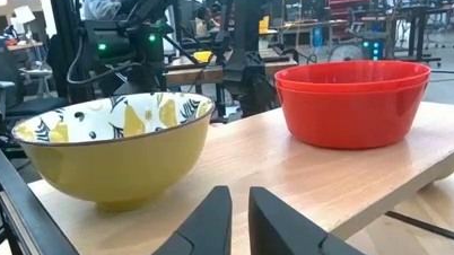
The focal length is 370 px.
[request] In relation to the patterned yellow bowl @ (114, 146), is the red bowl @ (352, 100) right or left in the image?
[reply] right
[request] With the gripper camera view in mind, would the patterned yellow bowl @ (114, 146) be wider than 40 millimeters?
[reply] Yes
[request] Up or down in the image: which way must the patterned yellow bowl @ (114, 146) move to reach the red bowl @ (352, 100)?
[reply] up
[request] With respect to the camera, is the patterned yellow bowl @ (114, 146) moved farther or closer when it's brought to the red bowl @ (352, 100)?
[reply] farther
